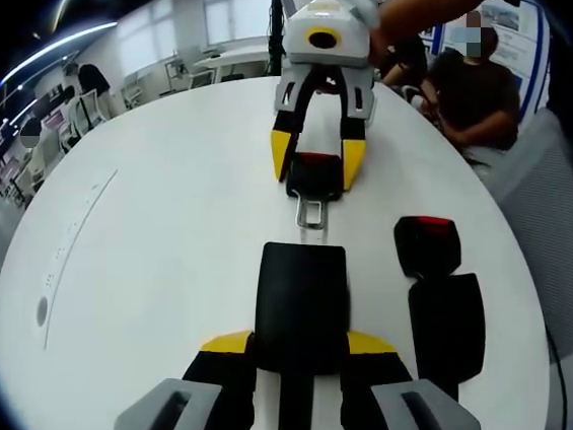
How far from the surface at (203,66) is the surface at (155,176) (meters)? Format: JSON
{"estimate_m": 1.975}
Which lies at the greater depth: the surface at (353,138) or the surface at (155,176)? Format: JSON
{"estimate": "surface at (155,176)"}
Verify: the surface at (241,301) has smaller depth from the camera than the surface at (382,210). Format: JSON
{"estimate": true}
